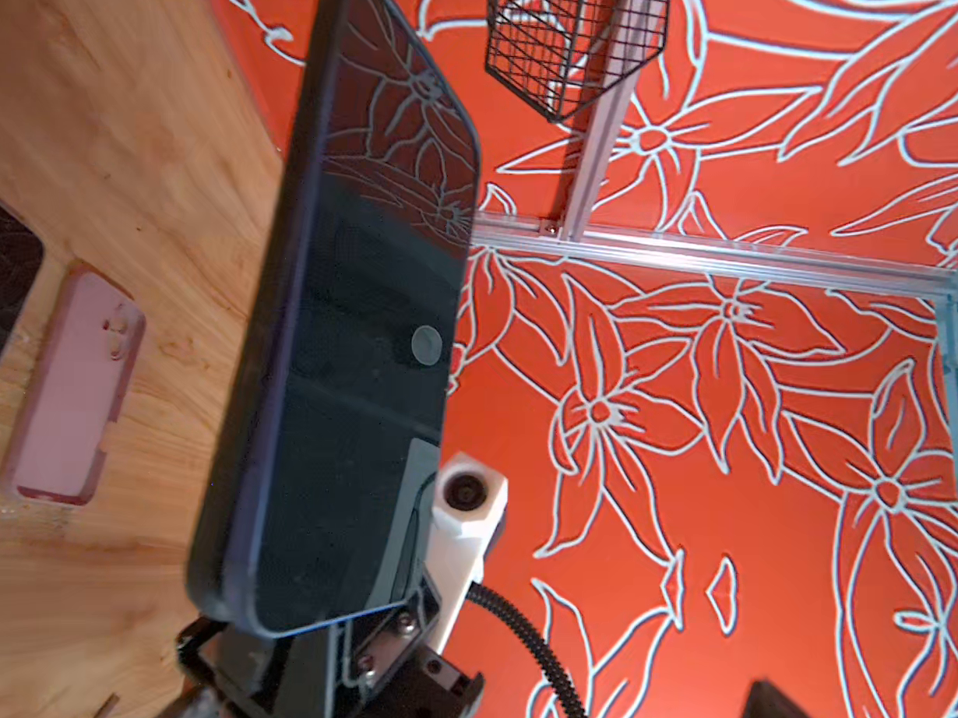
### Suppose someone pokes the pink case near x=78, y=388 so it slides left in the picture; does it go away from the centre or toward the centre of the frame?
away from the centre

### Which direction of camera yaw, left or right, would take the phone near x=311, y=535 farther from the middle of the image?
right

